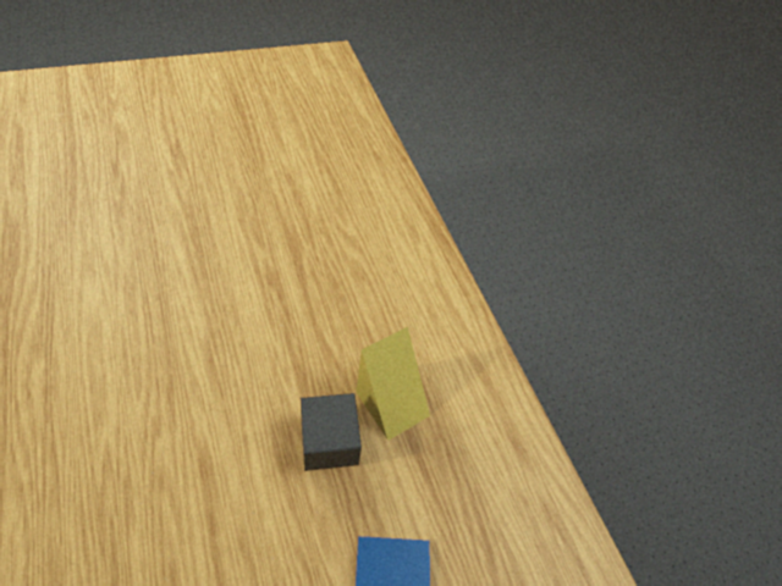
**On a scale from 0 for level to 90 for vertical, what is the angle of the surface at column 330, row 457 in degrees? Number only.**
89

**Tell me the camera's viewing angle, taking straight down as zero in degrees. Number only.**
37

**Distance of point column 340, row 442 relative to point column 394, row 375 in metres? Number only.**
0.068

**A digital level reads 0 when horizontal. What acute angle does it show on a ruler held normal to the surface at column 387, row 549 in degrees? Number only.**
90

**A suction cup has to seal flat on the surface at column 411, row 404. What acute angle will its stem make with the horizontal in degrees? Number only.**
35

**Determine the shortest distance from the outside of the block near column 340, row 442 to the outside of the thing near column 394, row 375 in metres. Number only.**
0.012

